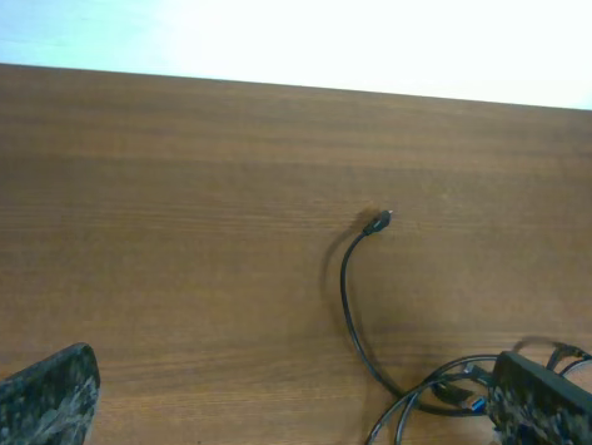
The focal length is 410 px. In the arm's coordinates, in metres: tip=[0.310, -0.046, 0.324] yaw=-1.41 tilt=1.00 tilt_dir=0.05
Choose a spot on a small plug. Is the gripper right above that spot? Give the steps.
Small plug: pixel (381, 221)
Spot straight below the gripper: (241, 440)
Gap right in the picture ~ 0.160 m
Gap up in the picture ~ 0.255 m
Picture right, in the arm's axes = (cos(yaw), sin(yaw)) = (cos(-1.41), sin(-1.41)) = (0.160, -0.987)
Picture up, in the arm's axes = (-sin(yaw), cos(yaw)) = (0.987, 0.160)
Move = gap right * picture right + gap up * picture up = 0.160 * (0.160, -0.987) + 0.255 * (0.987, 0.160) = (0.277, -0.117) m
Target = tip + move = (0.310, -0.046) + (0.277, -0.117) = (0.587, -0.163) m
Length of the move = sqrt(0.277**2 + (-0.117)**2) = 0.301 m
Lined up (within 0.02 m)? 0.301 >= 0.02, so no
